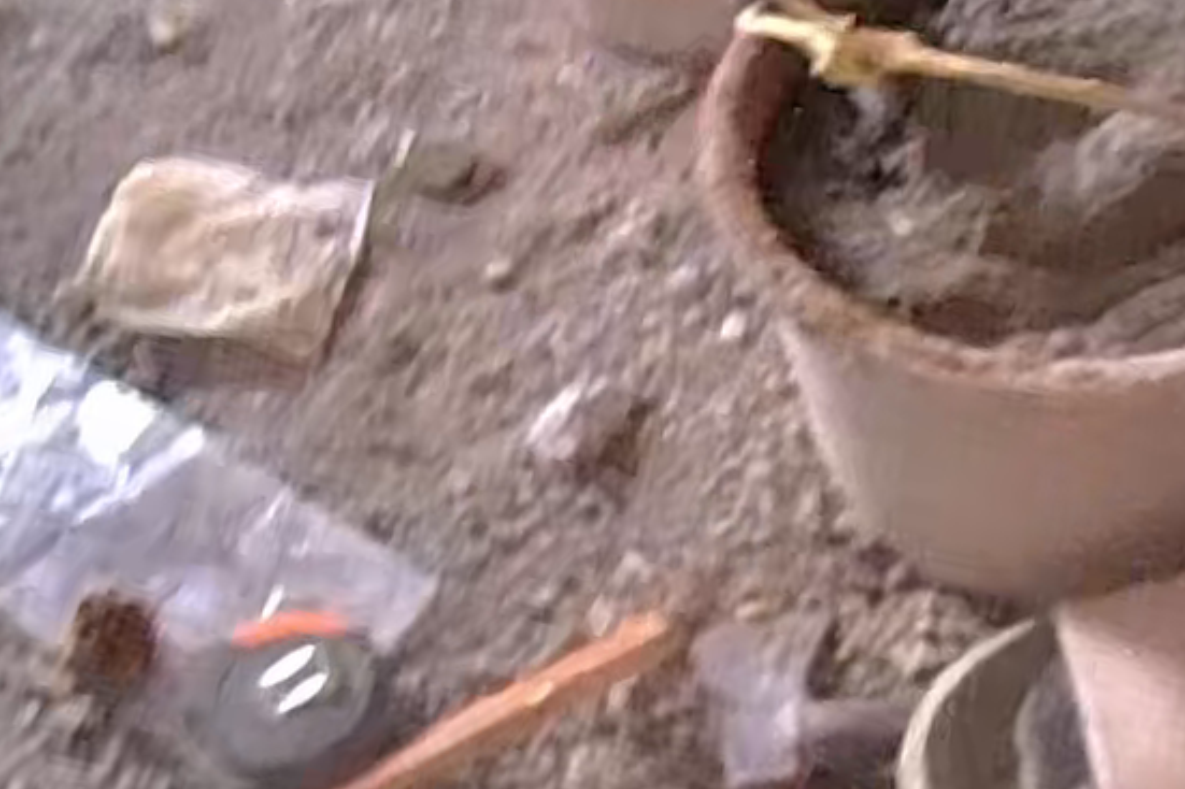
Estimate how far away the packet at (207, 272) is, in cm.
76.8
